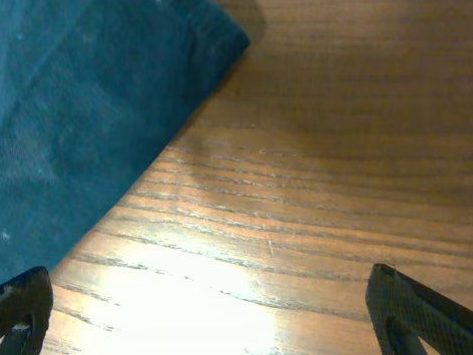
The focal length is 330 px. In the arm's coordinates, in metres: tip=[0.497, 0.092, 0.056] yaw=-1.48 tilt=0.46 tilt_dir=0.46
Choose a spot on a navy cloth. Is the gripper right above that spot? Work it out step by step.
Navy cloth: at (50, 84)
Spot straight below the gripper: (230, 245)
Error right in the image ~ -0.094 m
Error up in the image ~ 0.081 m
Image right, in the arm's axes = (cos(yaw), sin(yaw)) = (cos(-1.48), sin(-1.48)) = (0.091, -0.996)
Image up, in the arm's axes = (-sin(yaw), cos(yaw)) = (0.996, 0.091)
Move = error right * image right + error up * image up = -0.094 * (0.091, -0.996) + 0.081 * (0.996, 0.091) = (0.072, 0.101) m
Target = tip + move = (0.497, 0.092) + (0.072, 0.101) = (0.569, 0.193) m
Length of the move = sqrt(0.072**2 + 0.101**2) = 0.124 m
Lined up (within 0.02 m)? 0.124 >= 0.02, so no
